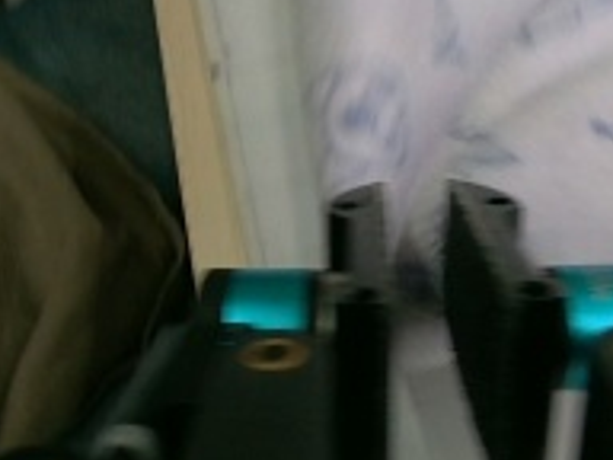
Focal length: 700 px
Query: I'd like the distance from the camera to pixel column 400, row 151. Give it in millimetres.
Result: Pixel column 400, row 151 sits about 146 millimetres away.
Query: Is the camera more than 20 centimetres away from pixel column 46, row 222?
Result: Yes
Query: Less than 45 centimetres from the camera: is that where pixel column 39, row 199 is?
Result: Yes
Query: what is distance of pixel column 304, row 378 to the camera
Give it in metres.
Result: The camera is 0.065 metres from pixel column 304, row 378.
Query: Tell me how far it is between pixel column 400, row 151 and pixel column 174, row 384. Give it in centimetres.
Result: About 9.0 centimetres.
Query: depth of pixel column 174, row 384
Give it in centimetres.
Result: Pixel column 174, row 384 sits about 6.9 centimetres away.
